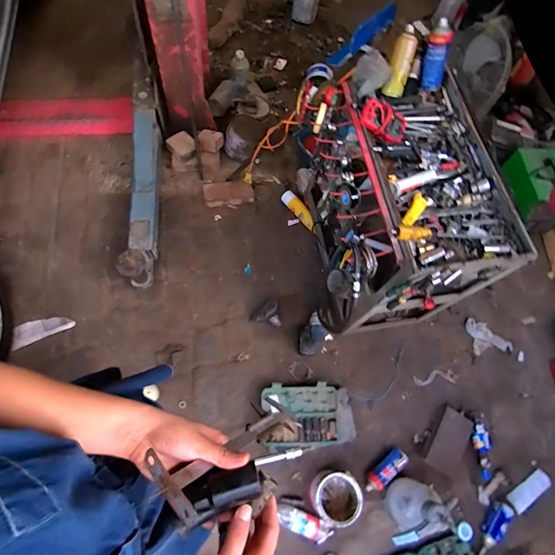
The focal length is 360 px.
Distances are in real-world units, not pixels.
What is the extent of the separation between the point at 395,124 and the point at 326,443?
106.7 centimetres

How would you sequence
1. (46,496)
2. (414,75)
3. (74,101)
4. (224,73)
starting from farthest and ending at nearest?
(224,73) > (74,101) > (414,75) > (46,496)

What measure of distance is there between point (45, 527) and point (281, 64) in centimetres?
234.4

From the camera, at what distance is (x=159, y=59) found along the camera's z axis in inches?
57.52

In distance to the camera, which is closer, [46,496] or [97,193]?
[46,496]

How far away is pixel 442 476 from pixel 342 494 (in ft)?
1.202

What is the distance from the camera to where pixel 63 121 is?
1.761 metres

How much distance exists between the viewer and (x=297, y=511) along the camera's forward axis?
1237 mm

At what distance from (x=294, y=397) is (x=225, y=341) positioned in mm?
355

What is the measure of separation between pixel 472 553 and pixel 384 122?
1.443 m

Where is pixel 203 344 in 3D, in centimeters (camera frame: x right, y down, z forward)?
(-29.9, 27.2, 145.7)

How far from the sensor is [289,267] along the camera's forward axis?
163.5 cm

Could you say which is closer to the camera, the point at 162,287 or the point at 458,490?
the point at 458,490

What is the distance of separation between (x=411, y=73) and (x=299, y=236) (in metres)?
0.784

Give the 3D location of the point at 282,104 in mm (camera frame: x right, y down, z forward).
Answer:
(27, -935, 1951)

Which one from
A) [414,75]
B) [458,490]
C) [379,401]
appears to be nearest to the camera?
[414,75]

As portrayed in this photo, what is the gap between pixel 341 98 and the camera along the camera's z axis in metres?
1.109

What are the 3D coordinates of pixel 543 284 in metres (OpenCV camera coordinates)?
(1.243, 0.033, 1.685)

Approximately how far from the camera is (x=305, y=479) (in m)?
1.310

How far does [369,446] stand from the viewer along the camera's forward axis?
54.48 inches

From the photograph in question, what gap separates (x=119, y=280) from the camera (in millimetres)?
1518

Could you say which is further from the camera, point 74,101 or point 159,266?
point 74,101

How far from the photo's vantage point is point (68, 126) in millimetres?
1768
